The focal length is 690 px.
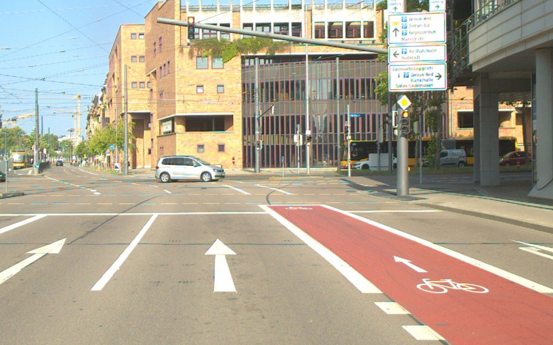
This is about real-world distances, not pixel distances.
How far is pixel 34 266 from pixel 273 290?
3.65 metres

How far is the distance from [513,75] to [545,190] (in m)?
10.6

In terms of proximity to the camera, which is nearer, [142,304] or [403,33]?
[142,304]

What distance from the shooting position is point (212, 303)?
7272 millimetres

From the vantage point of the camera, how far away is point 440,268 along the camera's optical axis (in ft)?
31.7

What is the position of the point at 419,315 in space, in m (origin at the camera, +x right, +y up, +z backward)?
(1.42, -1.35, -7.00)

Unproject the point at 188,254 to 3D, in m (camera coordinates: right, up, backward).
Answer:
(-1.37, -1.22, -10.73)

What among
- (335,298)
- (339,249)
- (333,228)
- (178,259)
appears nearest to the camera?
(335,298)

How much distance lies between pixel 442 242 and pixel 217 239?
157 inches

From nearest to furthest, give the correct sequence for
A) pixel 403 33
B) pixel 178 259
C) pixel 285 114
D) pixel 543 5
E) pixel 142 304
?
pixel 142 304
pixel 178 259
pixel 543 5
pixel 403 33
pixel 285 114

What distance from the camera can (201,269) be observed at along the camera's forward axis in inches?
365

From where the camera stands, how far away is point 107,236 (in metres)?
13.2

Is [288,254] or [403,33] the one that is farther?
[403,33]

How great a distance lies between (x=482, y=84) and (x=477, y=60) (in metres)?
5.15

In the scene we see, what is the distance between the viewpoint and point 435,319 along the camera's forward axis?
6782mm

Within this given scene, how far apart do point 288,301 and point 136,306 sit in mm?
1591

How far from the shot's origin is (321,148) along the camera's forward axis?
78824 millimetres

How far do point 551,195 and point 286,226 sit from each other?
348 inches

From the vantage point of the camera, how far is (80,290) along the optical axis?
7.80 meters

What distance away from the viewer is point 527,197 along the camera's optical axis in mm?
21753

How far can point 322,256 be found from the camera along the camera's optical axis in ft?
35.2

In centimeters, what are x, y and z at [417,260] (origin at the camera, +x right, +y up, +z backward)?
(206, -123, -1032)
